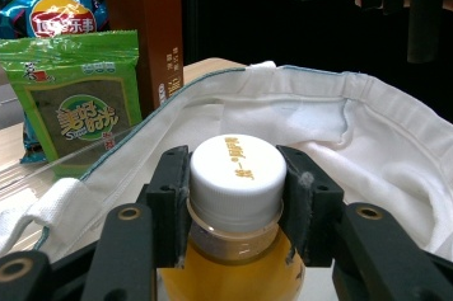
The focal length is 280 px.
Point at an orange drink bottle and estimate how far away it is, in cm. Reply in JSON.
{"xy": [236, 263], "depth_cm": 8.5}
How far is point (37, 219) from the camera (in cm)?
11.3
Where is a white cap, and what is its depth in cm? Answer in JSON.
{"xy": [237, 178], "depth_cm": 7.9}
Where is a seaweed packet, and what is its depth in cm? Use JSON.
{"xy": [76, 102], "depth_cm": 25.9}
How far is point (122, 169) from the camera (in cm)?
15.3
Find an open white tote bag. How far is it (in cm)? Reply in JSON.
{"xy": [384, 154], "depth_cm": 24.1}
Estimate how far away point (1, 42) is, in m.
0.232
